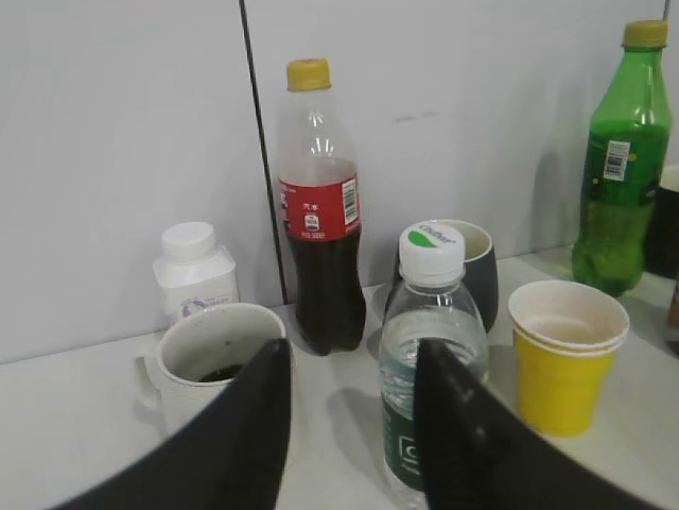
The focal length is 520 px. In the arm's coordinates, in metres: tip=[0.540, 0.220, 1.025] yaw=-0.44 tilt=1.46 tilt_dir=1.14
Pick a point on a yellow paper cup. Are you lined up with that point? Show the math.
Yellow paper cup: at (571, 328)
Going straight down, the gripper lands: below the image
Offset right in the image ≈ 0.145 m
Offset up in the image ≈ 0.202 m
Image right, in the arm's axes = (cos(yaw), sin(yaw)) = (cos(-0.44), sin(-0.44)) = (0.905, -0.426)
Image up, in the arm's axes = (-sin(yaw), cos(yaw)) = (0.426, 0.905)
Move = offset right × image right + offset up × image up = 0.145 × (0.905, -0.426) + 0.202 × (0.426, 0.905) = (0.217, 0.121) m
Goal = tip + move = (0.540, 0.220) + (0.217, 0.121) = (0.757, 0.341) m
Length of the move = √(0.217² + 0.121²) = 0.248 m
Lined up (within 0.02 m)? 0.248 ≥ 0.02, so no
